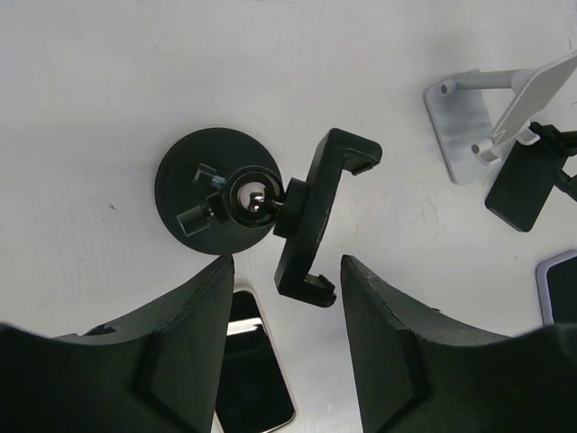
Horizontally, the phone at (557, 271) is offset from the gripper to the right.
